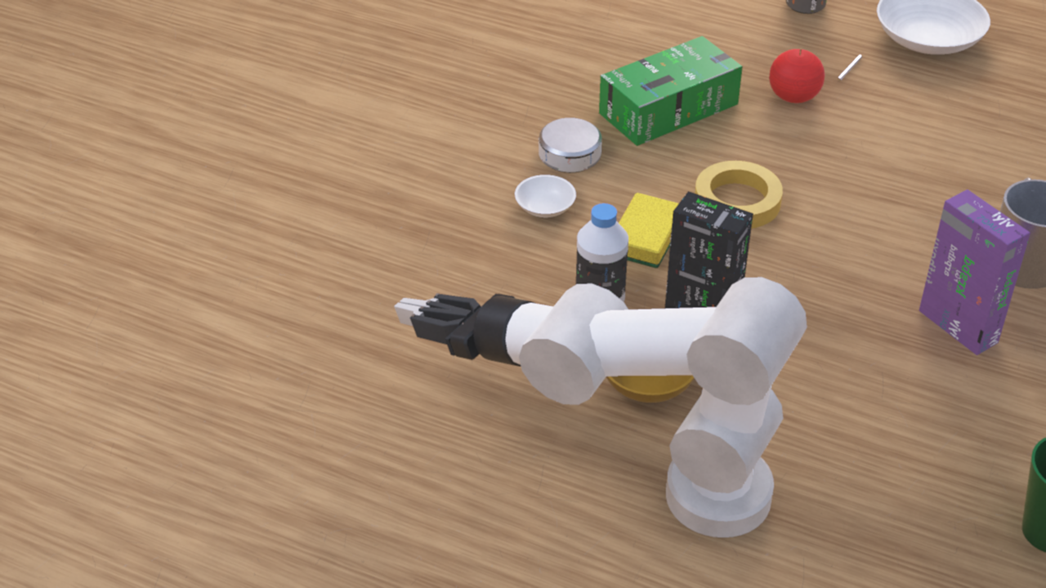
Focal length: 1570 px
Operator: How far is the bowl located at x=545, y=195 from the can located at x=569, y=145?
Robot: 0.3 feet
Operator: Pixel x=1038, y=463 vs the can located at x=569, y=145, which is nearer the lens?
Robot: pixel x=1038, y=463
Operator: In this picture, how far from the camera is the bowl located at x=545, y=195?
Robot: 6.8 feet
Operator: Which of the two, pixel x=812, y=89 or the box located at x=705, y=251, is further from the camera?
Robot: pixel x=812, y=89
